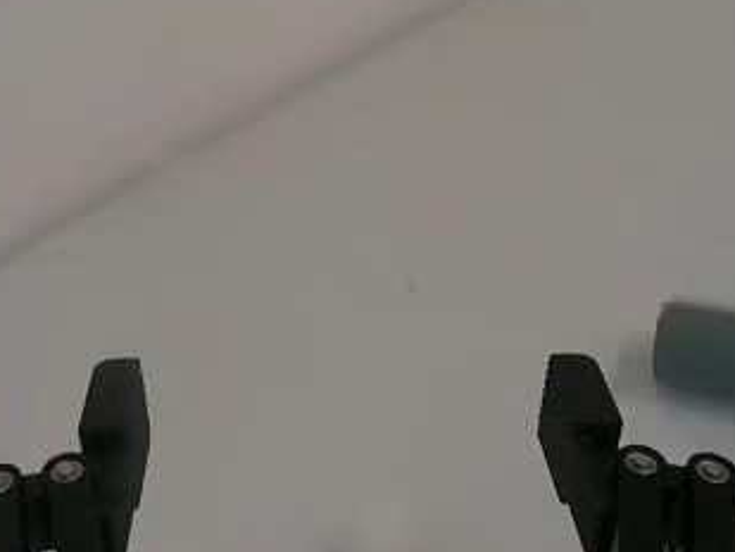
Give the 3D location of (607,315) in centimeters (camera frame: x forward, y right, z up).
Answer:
(40.8, 10.2, -1.7)

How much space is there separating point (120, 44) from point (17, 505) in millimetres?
368

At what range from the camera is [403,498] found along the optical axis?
34.2cm

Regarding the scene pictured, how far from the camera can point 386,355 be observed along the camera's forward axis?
15.92 inches

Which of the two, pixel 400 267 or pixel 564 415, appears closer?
pixel 564 415

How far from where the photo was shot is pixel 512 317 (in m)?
0.415

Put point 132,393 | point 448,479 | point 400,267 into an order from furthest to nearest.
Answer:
1. point 400,267
2. point 448,479
3. point 132,393

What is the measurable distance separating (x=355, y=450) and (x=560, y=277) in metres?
0.134

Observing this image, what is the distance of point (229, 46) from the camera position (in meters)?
0.510

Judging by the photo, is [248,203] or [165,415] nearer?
[165,415]

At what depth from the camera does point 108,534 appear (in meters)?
0.139

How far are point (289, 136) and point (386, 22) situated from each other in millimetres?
98

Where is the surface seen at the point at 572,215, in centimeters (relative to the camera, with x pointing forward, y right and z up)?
(47.0, 10.0, 3.0)

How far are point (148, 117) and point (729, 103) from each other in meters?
0.317

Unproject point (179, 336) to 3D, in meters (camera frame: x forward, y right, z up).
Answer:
(0.432, -0.088, -0.028)

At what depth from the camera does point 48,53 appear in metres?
0.441

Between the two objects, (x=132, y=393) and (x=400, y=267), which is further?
(x=400, y=267)

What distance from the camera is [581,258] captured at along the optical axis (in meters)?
0.443

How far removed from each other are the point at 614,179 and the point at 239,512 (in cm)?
26.2

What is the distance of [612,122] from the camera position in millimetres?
529

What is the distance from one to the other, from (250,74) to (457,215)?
146mm

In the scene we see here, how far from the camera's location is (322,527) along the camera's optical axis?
0.336 m

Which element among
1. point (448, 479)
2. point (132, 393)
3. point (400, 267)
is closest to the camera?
point (132, 393)
